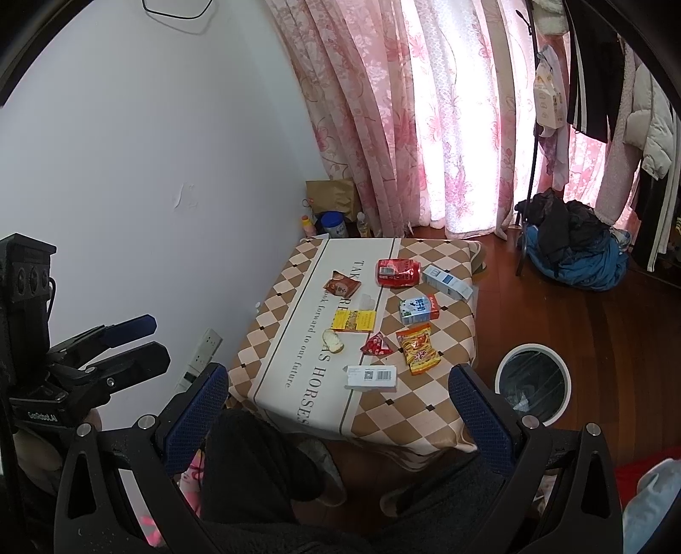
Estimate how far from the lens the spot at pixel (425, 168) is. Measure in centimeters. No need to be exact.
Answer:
113 cm
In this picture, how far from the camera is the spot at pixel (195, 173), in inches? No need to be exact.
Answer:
32 in
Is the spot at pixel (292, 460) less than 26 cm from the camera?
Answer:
No
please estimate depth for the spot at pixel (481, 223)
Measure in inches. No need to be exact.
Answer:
47 in
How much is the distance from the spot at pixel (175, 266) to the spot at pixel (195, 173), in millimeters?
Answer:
353 mm
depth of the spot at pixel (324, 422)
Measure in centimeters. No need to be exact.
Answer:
48 cm
